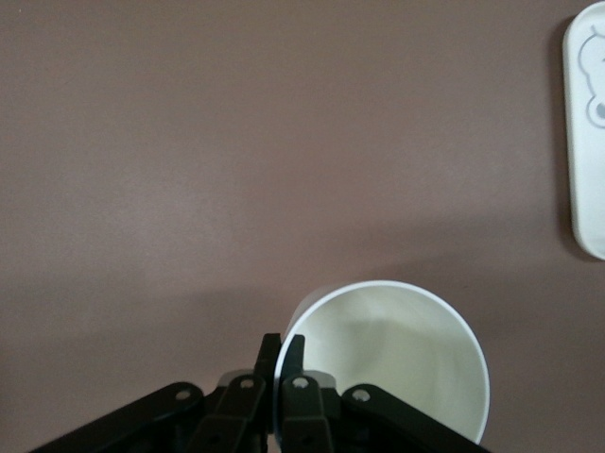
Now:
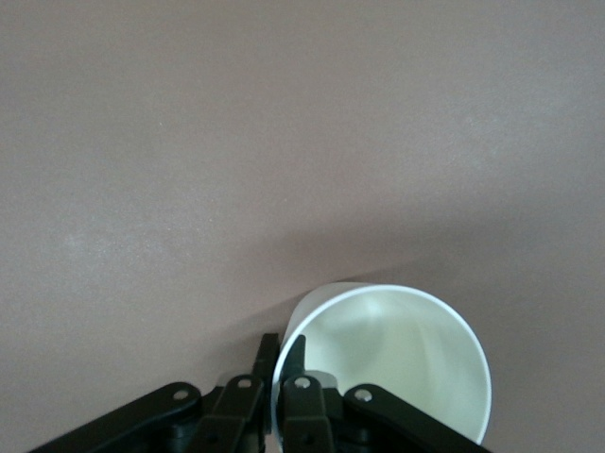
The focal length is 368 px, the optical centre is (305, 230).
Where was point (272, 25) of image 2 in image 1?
[227, 200]
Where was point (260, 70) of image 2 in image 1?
[213, 229]
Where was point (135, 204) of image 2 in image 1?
[122, 301]
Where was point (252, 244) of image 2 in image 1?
[189, 339]
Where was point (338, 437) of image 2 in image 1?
on the gripper
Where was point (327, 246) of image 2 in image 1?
[236, 349]
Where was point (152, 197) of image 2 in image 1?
[133, 298]
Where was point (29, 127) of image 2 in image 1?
[67, 242]
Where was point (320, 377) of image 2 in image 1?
moved
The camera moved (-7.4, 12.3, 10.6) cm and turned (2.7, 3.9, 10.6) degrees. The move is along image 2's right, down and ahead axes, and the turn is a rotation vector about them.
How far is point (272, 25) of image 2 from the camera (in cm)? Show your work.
Match in image 1: (227, 200)
Lens distortion: small
Corrected for the turn = (227, 200) rotated by (-2.7, -3.9, -10.6) degrees = (198, 234)
Disparity in y = 234 − 25 = 209 px
Pixels from centre = 234 − 230 = 4 px
Depth = (focal length × move down − pixels from centre × move ahead) / disparity = (368 × 12.3 − 4 × 10.6) / 209 = (4526.4 − 42.4) / 209 = 4484 / 209 = 21.5 cm
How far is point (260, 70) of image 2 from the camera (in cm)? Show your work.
Match in image 1: (213, 229)
Lens distortion: small
Corrected for the turn = (213, 229) rotated by (-2.7, -3.9, -10.6) degrees = (189, 266)
Disparity in y = 266 − 70 = 196 px
Pixels from centre = 266 − 230 = 36 px
Depth = (focal length × move down − pixels from centre × move ahead) / disparity = (368 × 12.3 − 36 × 10.6) / 196 = (4526.4 − 381.6) / 196 = 4144.8 / 196 = 21.1 cm
